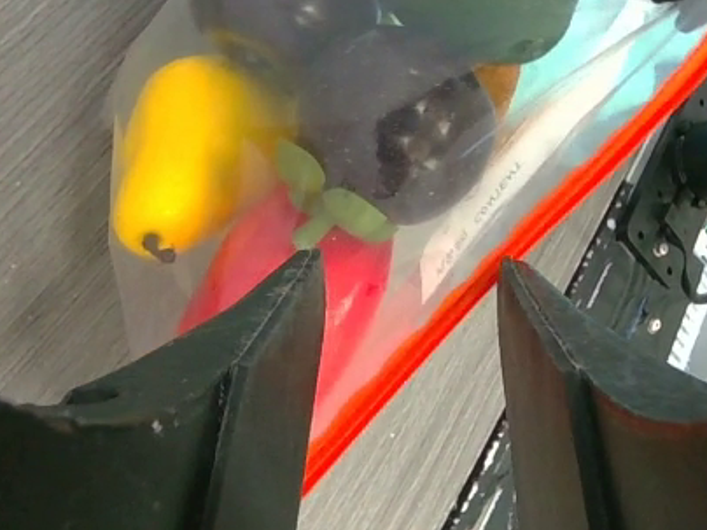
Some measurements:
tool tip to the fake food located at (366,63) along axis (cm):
8
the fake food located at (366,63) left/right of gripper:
left
